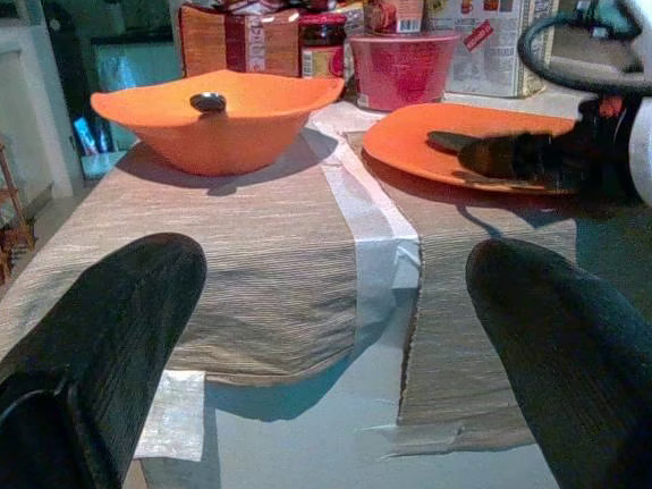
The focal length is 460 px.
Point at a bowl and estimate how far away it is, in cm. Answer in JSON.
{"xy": [401, 69], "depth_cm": 49.9}
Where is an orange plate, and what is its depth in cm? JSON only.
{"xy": [395, 142], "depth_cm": 38.7}
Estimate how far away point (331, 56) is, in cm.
56.4
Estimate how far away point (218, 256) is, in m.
0.252
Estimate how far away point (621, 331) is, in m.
0.063
